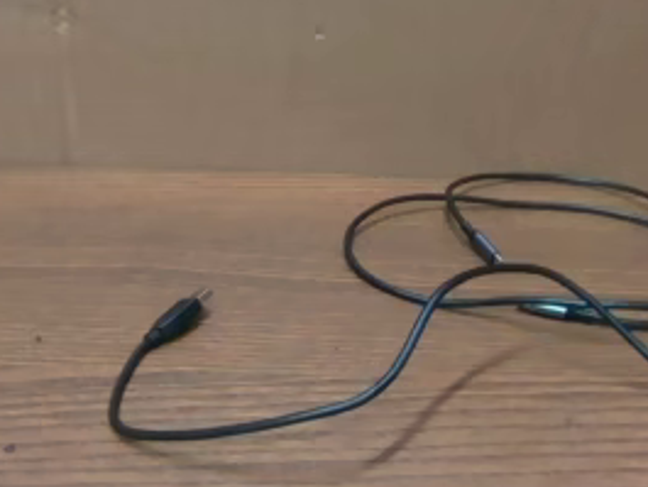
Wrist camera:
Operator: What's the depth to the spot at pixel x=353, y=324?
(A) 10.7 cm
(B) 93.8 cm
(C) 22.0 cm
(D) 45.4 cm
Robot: (D)
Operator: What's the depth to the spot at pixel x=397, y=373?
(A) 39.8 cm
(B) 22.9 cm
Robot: (A)
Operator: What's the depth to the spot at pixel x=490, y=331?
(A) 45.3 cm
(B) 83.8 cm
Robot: (A)
